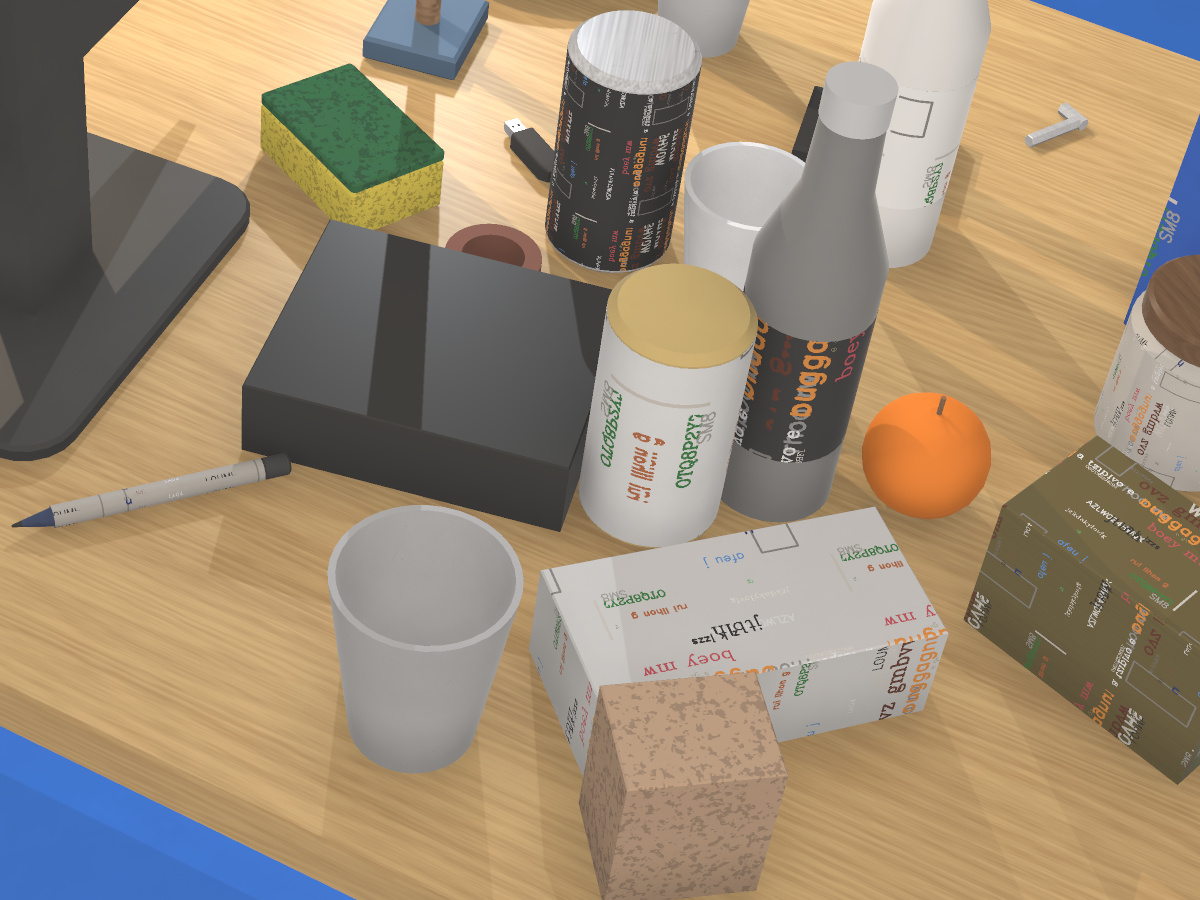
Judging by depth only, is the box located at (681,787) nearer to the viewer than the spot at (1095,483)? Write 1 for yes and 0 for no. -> 1
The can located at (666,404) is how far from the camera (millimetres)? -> 1021
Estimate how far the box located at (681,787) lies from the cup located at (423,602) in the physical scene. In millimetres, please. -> 155
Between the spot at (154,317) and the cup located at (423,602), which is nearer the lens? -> cup located at (423,602)
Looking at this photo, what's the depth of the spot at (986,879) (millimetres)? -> 981
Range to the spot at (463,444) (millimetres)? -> 1067
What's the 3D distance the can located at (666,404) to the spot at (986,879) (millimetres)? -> 240
